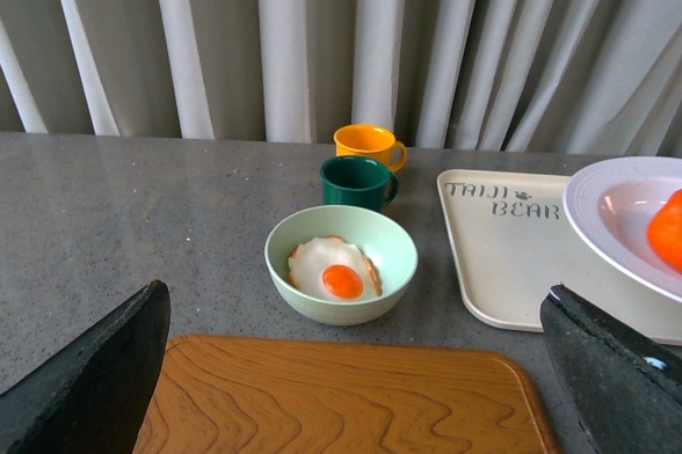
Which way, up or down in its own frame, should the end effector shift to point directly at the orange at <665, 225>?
Down
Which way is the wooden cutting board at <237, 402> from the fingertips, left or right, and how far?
Left by 5.8 cm
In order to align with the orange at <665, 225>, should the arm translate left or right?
Right
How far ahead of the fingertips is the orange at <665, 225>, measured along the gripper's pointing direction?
26.4 cm
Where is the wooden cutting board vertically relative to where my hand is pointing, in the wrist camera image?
Down by 20.8 cm
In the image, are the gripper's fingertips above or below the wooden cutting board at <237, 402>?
Above
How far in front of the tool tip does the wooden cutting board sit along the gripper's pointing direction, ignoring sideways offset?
12.7 cm
